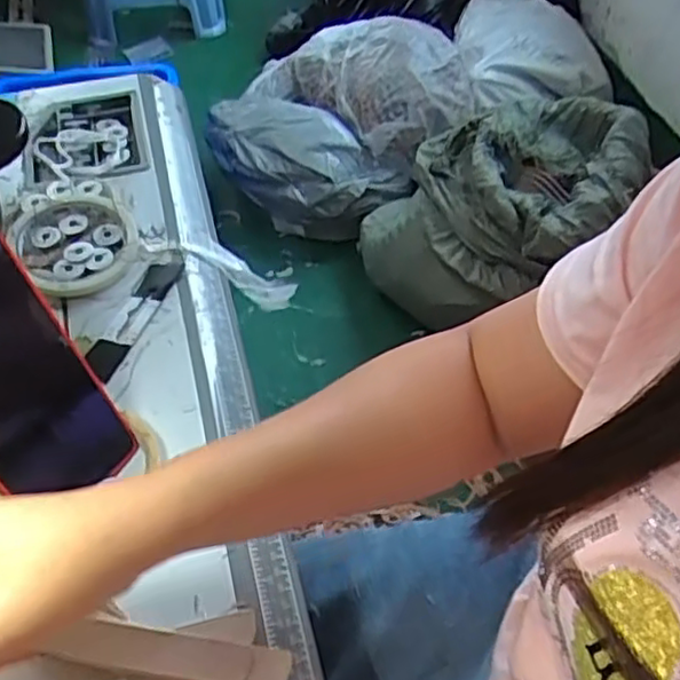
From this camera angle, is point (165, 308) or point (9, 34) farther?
point (9, 34)

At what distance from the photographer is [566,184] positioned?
50.67 inches

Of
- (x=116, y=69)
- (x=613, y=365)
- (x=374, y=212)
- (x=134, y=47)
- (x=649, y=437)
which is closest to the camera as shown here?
(x=649, y=437)

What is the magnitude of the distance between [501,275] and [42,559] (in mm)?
1035

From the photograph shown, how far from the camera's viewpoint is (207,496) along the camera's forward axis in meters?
0.304

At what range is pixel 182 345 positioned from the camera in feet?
1.718

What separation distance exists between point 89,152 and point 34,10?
1.995m

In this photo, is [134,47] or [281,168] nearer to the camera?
[281,168]

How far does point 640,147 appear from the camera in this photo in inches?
45.62

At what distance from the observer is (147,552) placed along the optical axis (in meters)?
0.284

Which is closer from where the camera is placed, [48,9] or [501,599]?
[501,599]

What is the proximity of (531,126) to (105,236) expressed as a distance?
2.966ft

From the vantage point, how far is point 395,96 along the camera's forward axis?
1.474 m

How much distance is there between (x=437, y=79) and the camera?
147.2 centimetres

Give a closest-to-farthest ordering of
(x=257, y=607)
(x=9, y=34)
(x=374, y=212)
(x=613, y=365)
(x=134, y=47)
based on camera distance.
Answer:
(x=613, y=365) → (x=257, y=607) → (x=374, y=212) → (x=9, y=34) → (x=134, y=47)

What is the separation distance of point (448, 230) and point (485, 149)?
14.4 centimetres

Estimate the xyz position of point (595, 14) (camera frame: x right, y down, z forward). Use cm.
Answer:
(58.2, -74.1, 168.1)

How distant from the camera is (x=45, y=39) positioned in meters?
1.901

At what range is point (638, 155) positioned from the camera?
1.143 metres

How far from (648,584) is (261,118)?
1.441 metres

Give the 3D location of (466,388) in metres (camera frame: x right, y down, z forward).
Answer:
(0.067, 0.026, 0.394)

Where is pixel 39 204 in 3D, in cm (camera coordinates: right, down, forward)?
(-23.6, -10.7, 59.1)

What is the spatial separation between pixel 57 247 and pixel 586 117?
3.317 ft
